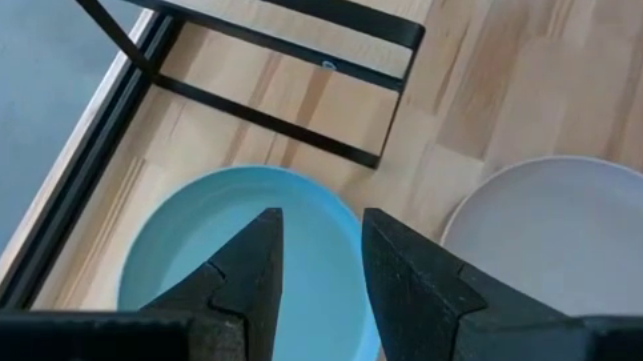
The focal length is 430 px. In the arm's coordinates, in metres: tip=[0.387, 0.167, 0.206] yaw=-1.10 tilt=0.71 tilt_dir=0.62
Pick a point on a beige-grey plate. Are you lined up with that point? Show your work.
Beige-grey plate: at (571, 227)
Spot straight below the gripper: (344, 281)
Offset right in the picture ≈ 0.161 m
Offset up in the picture ≈ 0.035 m
Picture right, in the arm's axes = (cos(yaw), sin(yaw)) = (cos(-1.10), sin(-1.10)) = (0.454, -0.891)
Picture up, in the arm's axes = (-sin(yaw), cos(yaw)) = (0.891, 0.454)
Move = offset right · picture right + offset up · picture up = 0.161 · (0.454, -0.891) + 0.035 · (0.891, 0.454) = (0.104, -0.128) m
Goal = tip + move = (0.387, 0.167) + (0.104, -0.128) = (0.491, 0.039) m
Length of the move = √(0.104² + (-0.128)²) = 0.165 m
Lined up (within 0.02 m)? 0.165 ≥ 0.02, so no
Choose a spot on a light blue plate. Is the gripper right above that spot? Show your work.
Light blue plate: at (326, 341)
Spot straight below the gripper: (344, 281)
Offset right in the picture ≈ -0.015 m
Offset up in the picture ≈ -0.040 m
Picture right, in the arm's axes = (cos(yaw), sin(yaw)) = (cos(-1.10), sin(-1.10)) = (0.454, -0.891)
Picture up, in the arm's axes = (-sin(yaw), cos(yaw)) = (0.891, 0.454)
Move = offset right · picture right + offset up · picture up = -0.015 · (0.454, -0.891) + (-0.040) · (0.891, 0.454) = (-0.042, -0.005) m
Goal = tip + move = (0.387, 0.167) + (-0.042, -0.005) = (0.345, 0.162) m
Length of the move = √((-0.042)² + (-0.005)²) = 0.042 m
Lined up (within 0.02 m)? 0.042 ≥ 0.02, so no
